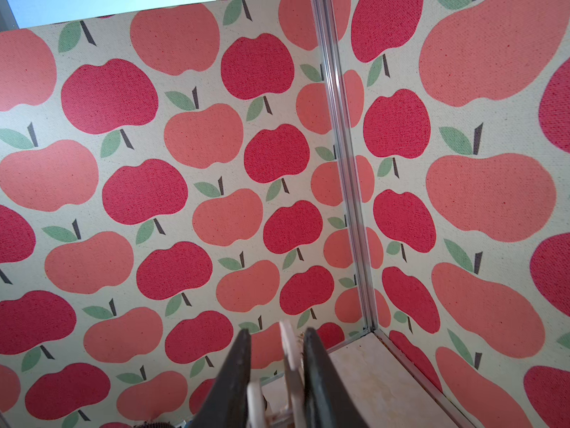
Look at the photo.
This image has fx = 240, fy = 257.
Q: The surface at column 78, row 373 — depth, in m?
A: It's roughly 0.617 meters from the lens.
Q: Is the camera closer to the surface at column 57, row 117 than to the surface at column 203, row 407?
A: No.
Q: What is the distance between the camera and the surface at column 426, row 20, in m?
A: About 0.413 meters.
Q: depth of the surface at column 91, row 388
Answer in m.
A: The camera is 0.635 meters from the surface at column 91, row 388.
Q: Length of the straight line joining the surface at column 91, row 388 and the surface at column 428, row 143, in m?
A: That's roughly 0.993 meters.
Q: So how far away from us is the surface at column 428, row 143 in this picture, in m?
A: Depth: 0.474 meters.
